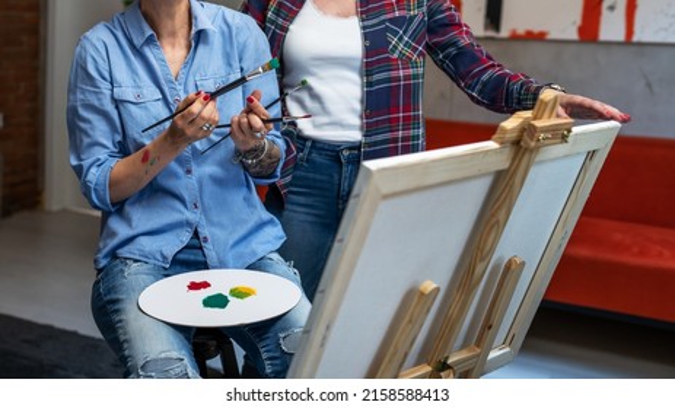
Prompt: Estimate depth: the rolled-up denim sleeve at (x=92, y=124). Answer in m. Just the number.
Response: 2.74

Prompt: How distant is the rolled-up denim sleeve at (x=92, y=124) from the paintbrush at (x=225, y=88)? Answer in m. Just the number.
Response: 0.33

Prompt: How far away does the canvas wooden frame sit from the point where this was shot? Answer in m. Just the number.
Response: 2.29

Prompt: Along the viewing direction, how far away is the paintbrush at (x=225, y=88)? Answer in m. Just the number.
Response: 2.59

